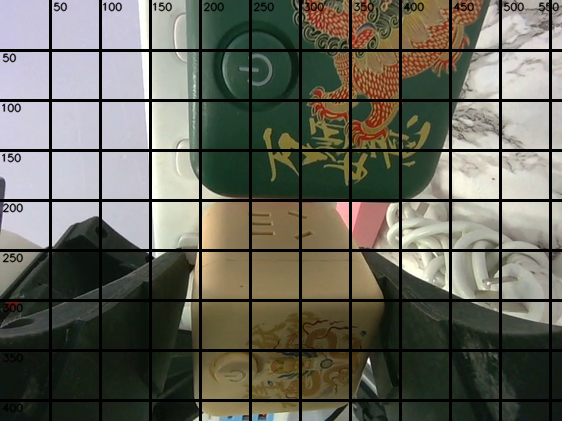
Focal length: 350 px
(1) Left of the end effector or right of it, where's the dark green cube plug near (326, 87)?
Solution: My answer: right.
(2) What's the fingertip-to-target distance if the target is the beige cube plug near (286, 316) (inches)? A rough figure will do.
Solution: About 2 in.
